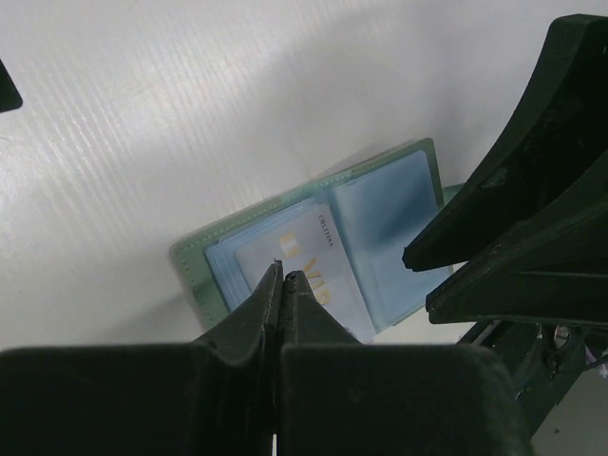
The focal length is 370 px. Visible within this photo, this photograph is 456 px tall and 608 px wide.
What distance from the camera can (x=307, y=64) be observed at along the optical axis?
0.633ft

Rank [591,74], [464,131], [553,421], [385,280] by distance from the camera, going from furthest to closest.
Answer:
[553,421]
[464,131]
[385,280]
[591,74]

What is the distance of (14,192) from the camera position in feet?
0.44

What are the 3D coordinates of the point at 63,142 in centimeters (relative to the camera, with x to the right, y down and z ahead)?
(-9.3, -3.5, 14.1)

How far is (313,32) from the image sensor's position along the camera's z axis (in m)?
0.19

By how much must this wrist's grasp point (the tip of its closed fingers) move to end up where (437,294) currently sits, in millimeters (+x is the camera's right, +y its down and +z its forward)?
(60, 7, 3)

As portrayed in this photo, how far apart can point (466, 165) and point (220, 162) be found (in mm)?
182

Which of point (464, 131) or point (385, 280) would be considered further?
point (464, 131)

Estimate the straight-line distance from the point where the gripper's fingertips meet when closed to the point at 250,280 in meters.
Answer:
0.04

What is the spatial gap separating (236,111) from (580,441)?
1.643ft

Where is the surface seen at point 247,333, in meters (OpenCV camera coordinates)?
(-0.013, 0.023, 0.083)

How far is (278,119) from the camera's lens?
7.37 inches

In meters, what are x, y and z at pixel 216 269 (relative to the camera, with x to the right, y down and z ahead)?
(-0.041, 0.017, 0.171)

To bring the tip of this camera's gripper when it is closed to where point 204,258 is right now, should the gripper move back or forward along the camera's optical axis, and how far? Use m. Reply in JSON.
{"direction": "forward", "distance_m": 0.020}

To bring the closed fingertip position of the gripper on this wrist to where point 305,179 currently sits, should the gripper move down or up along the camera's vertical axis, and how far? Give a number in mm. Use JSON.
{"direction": "up", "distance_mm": 47}

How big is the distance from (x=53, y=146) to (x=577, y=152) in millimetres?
211

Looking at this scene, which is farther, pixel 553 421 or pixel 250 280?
pixel 553 421

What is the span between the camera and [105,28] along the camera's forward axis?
145 millimetres

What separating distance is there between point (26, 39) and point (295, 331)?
5.65 inches

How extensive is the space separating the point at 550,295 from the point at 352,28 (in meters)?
0.17

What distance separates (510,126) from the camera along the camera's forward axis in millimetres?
162

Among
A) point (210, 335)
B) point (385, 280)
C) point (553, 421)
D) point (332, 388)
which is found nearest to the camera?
point (332, 388)

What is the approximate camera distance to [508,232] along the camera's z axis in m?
0.14

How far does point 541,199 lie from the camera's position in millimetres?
167

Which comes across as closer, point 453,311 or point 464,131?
point 453,311

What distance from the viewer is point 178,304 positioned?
16.8cm

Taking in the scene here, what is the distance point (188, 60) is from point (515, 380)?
14.01 inches
